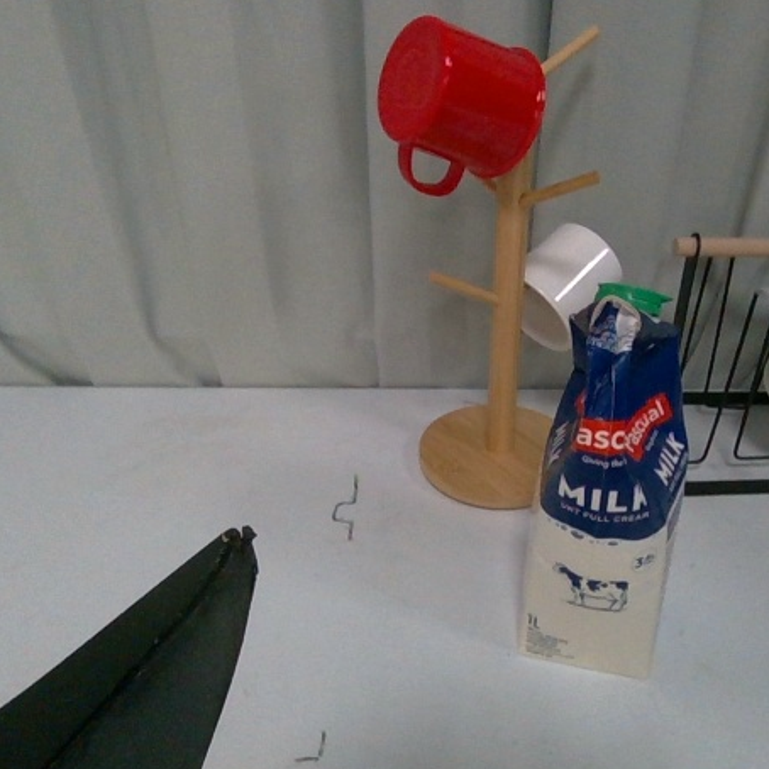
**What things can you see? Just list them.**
Milk carton, red mug, white mug, wooden mug tree, black wire rack, curtain, white table, dark gripper finger.

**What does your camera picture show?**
It shows a milk carton on a white table beside a wooden stand with two mugs hanging on it, with a black wire rack at the right edge.

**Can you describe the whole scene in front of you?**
A white table stands in front of a pale grey-green curtain, with a wooden mug tree holding a red mug and a white mug. A blue and white milk carton with a green cap stands in front of it on the right, next to part of a black wire rack with a wooden handle. A dark gripper finger reaches in from the lower left, and there are a few small pen marks on the table.

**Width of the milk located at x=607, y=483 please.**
70mm

